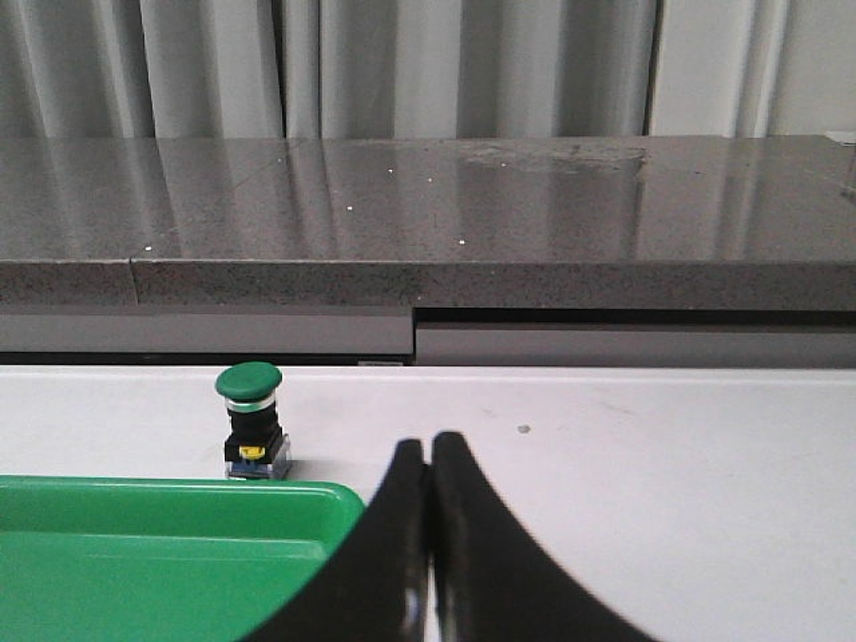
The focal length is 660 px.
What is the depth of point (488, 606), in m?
0.07
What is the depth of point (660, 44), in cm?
95.5
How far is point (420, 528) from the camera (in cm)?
8.3
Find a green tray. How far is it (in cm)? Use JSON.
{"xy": [158, 561], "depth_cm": 36.1}
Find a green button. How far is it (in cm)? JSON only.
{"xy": [250, 380], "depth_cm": 39.0}
